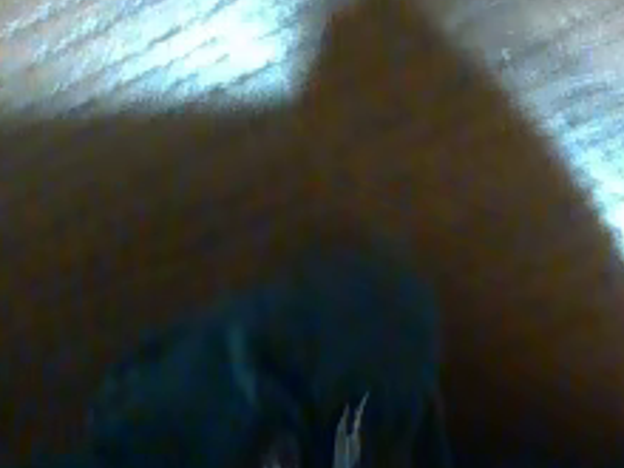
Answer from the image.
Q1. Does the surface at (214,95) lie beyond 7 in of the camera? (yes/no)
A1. no

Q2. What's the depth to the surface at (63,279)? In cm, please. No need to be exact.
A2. 14 cm

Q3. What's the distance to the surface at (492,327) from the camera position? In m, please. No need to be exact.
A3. 0.14 m

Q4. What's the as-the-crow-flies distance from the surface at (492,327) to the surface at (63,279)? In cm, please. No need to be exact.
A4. 7 cm

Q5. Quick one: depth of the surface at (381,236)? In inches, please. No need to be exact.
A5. 5 in

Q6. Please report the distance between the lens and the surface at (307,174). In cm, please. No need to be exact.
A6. 13 cm

